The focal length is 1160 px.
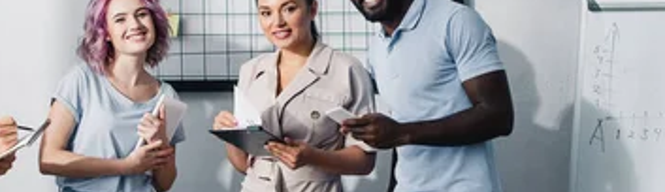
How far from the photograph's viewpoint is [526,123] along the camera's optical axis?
3.28m

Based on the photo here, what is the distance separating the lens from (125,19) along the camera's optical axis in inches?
101

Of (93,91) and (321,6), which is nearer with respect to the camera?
(93,91)

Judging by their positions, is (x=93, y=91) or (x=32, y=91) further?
(x=32, y=91)

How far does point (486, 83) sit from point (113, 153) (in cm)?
83

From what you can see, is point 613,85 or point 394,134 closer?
point 394,134

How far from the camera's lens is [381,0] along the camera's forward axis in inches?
93.8

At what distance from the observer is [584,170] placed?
2.98m

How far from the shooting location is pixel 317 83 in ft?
8.35

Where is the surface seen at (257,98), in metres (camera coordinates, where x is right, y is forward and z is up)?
(-0.17, 2.57, -0.01)

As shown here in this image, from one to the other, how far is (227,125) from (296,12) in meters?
0.29

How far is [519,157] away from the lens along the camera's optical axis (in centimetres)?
328

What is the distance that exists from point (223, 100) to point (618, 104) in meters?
1.06

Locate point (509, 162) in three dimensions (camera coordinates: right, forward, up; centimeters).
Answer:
(49, 328, -19)

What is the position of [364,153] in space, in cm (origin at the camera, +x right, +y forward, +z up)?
(7, 256, -13)

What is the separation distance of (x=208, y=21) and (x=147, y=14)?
25.0 inches

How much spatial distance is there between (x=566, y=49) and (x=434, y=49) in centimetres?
104

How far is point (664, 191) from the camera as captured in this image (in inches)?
115

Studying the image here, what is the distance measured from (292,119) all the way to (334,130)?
10 centimetres

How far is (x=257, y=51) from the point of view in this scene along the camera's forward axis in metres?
3.24

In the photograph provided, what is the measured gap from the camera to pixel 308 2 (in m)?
2.58
